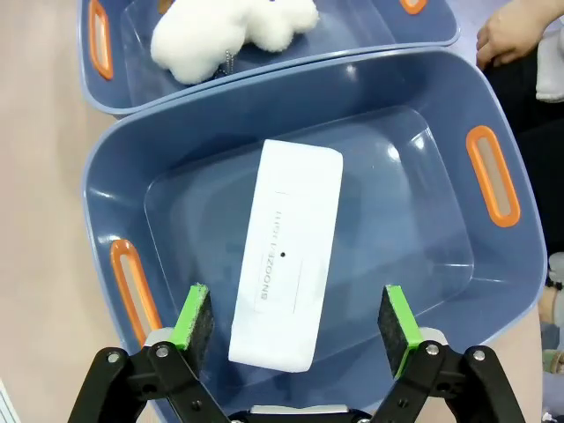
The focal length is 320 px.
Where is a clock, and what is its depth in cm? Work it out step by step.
Position in the image: (286, 264)
Endpoints: (268, 368), (305, 144)
Span in pixels = sqrt((305 - 268)^2 + (368 - 144)^2) = 227 px
Physical span ≈ 12.9 cm
Depth = focal length * physical span / span in pixels = 320 * 12.9 / 227 = 18.2 cm
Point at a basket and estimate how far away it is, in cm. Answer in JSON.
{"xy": [493, 181], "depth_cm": 21.3}
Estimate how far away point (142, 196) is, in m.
0.232
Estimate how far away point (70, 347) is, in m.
0.225
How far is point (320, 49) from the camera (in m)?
0.274
